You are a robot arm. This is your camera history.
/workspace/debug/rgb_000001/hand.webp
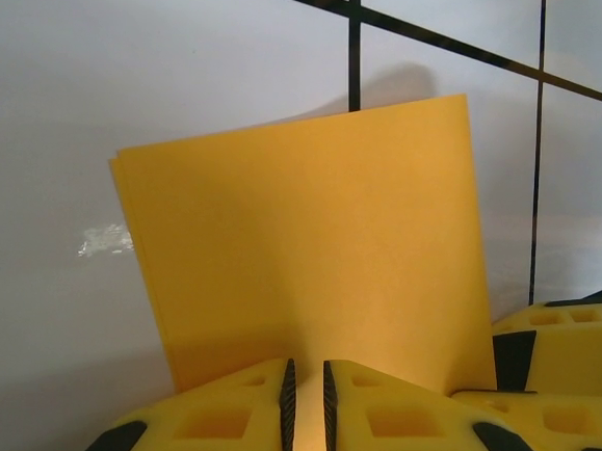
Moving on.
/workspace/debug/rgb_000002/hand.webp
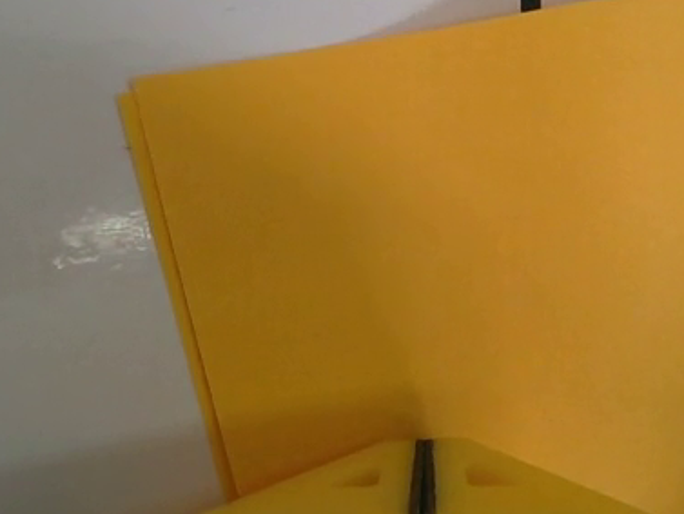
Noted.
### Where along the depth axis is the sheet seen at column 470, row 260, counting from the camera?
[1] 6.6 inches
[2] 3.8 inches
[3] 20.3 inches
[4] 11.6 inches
[2]

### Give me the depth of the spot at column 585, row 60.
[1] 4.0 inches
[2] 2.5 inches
[1]

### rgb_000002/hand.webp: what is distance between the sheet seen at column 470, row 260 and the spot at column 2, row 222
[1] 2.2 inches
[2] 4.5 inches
[1]

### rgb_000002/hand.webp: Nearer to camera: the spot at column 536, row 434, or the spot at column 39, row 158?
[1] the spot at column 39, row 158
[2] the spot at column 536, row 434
[1]

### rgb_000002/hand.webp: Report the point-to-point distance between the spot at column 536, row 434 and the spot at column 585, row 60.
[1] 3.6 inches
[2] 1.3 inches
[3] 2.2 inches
[3]

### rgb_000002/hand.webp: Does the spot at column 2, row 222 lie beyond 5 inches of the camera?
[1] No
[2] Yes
[1]

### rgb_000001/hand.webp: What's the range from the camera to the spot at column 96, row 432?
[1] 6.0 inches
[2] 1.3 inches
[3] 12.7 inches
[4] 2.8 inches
[4]

